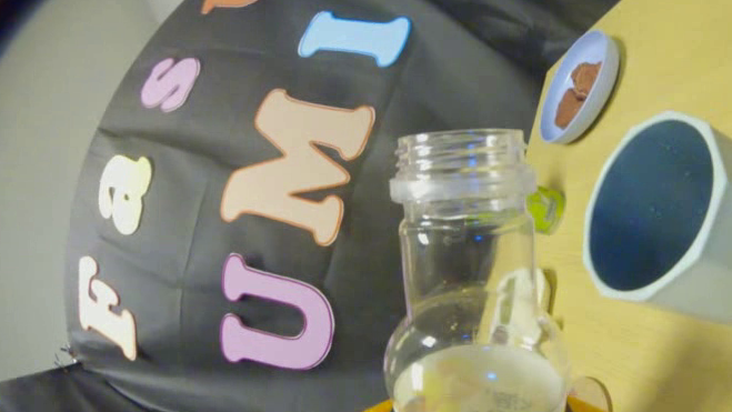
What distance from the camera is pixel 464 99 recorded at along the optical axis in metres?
0.80

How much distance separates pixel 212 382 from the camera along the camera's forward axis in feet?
2.64

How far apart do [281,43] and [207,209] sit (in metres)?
0.54

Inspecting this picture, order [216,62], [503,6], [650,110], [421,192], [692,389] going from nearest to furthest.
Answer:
1. [421,192]
2. [692,389]
3. [650,110]
4. [503,6]
5. [216,62]

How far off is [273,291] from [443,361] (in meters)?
0.78

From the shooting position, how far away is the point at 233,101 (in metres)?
0.92

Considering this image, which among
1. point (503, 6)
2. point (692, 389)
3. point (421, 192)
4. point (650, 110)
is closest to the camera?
point (421, 192)

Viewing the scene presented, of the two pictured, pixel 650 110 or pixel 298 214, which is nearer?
pixel 650 110

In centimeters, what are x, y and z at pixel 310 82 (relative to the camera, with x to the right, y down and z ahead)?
(-16.3, -35.7, 88.2)

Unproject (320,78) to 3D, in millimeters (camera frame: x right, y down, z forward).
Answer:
(-138, -369, 879)

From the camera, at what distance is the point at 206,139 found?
0.91 metres

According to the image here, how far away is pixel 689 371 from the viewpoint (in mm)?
125

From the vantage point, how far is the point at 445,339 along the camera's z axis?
0.09 m

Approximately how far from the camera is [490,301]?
0.09m

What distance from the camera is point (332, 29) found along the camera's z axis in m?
0.90

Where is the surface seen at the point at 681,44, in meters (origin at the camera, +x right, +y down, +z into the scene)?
(0.290, -0.215, 0.234)

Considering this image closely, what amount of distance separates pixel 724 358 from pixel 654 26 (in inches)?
17.15

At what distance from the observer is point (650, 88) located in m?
0.28

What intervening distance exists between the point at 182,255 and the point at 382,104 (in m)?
0.66

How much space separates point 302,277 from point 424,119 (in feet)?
1.60

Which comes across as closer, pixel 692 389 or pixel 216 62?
pixel 692 389

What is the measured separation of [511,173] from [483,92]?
798 millimetres

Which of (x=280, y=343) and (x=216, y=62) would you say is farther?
(x=216, y=62)
